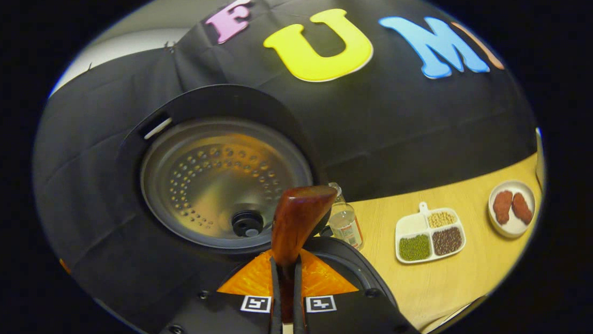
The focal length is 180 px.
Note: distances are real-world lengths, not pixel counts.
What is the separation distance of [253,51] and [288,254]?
2.523 feet

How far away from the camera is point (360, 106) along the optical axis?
47.5cm

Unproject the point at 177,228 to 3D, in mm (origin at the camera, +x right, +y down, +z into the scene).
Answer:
(-162, 94, 179)

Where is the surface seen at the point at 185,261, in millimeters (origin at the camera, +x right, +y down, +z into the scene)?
(-509, 490, 547)

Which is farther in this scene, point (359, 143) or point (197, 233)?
point (359, 143)

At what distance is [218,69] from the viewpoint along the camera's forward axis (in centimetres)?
62.6

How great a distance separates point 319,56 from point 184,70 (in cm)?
80.6

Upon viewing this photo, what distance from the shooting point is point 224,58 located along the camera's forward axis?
597 millimetres

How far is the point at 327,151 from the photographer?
57.0 centimetres

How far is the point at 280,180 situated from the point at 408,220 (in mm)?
378

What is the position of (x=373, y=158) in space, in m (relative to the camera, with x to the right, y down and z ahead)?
(0.250, -0.032, 0.522)

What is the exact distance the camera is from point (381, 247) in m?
0.328

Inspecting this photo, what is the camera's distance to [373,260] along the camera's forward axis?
303 mm

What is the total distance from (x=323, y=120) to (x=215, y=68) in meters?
0.609

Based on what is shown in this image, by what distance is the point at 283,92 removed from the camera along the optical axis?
0.546m

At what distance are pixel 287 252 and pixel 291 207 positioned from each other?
0.040m

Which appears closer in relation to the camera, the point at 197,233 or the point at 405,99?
the point at 197,233

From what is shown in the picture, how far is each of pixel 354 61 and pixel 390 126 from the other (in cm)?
25.5

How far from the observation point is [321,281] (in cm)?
8.1

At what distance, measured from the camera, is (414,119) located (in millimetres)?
417

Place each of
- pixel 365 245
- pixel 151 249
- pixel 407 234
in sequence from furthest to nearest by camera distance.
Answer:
1. pixel 151 249
2. pixel 365 245
3. pixel 407 234

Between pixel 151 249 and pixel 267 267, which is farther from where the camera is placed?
pixel 151 249

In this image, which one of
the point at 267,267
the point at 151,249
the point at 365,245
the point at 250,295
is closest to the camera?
the point at 250,295
